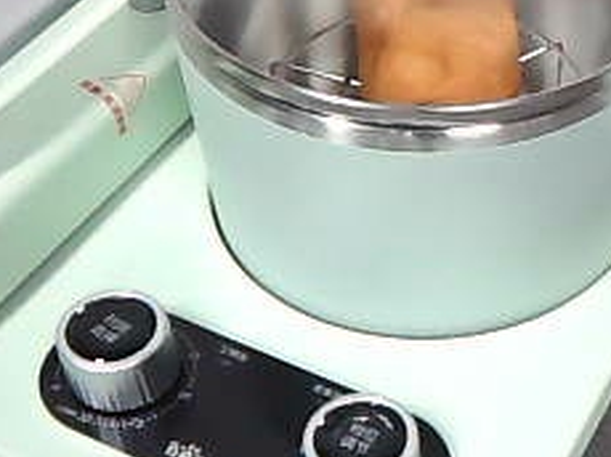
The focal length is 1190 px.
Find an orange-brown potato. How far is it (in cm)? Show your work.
Pixel: (434, 14)
Opposite edges: (357, 25), (516, 21)
Apparent size = sqrt((516 - 357)**2 + (25 - 21)**2) = 159 px
Physical size ~ 4.9 cm
Distance from the camera = focal length * physical size / apparent size = 1190 * 4.9 / 159 = 36.7 cm
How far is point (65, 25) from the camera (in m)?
0.408
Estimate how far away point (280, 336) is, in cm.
38.4
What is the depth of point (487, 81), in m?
0.360
